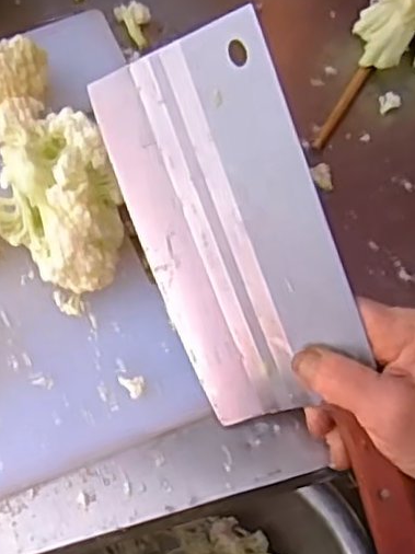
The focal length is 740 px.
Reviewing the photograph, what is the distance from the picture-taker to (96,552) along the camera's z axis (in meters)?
0.840

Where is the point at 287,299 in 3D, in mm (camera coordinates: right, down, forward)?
(39, 12, 368)

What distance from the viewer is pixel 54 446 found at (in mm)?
390

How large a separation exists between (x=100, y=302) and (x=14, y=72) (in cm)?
16.0

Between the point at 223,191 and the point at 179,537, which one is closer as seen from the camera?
the point at 223,191

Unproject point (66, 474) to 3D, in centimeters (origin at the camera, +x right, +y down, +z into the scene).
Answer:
(-7.7, 10.8, 39.1)

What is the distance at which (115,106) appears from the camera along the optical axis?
36.8 centimetres

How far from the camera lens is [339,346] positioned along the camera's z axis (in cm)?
36.5

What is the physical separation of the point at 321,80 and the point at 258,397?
10.19 inches

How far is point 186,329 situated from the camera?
39.1cm

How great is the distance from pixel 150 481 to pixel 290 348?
4.17 inches

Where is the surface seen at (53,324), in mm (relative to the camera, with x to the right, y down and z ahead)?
(-90, 28, 427)

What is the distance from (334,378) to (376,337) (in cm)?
2.8

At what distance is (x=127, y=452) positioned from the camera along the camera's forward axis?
39.9cm

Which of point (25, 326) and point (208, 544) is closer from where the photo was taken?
point (25, 326)

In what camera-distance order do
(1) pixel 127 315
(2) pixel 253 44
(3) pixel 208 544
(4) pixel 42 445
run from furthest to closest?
1. (3) pixel 208 544
2. (1) pixel 127 315
3. (4) pixel 42 445
4. (2) pixel 253 44

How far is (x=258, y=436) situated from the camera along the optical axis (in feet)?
1.319

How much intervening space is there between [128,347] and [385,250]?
169mm

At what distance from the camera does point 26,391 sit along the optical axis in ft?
1.329

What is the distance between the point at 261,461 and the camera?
397mm

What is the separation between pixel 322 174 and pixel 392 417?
201 mm

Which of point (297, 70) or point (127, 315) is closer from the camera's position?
point (127, 315)

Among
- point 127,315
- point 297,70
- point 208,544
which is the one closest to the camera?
point 127,315
